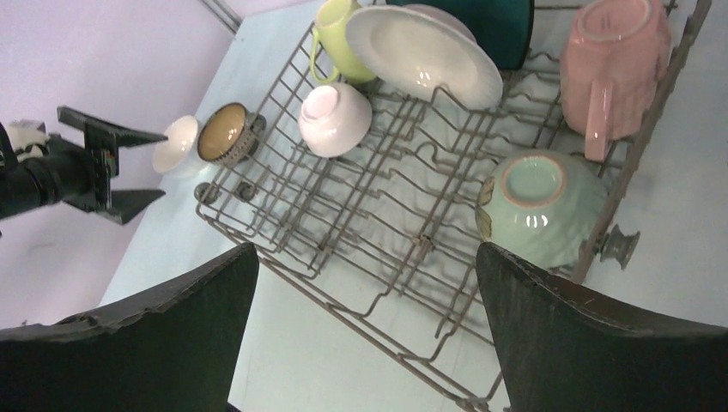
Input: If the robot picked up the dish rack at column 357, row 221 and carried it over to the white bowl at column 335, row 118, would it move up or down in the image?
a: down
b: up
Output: b
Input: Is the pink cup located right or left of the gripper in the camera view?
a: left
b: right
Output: b
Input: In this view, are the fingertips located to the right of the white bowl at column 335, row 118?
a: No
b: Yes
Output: b
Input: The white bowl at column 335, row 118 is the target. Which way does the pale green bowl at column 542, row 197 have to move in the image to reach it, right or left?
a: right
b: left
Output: b
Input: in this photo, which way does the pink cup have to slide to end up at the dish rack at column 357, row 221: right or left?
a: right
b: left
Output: b
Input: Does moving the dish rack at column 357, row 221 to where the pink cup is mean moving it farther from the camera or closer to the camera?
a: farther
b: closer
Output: b
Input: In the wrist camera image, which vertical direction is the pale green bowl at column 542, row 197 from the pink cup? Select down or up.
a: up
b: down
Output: b
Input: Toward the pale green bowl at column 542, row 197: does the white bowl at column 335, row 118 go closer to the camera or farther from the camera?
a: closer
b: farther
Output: a
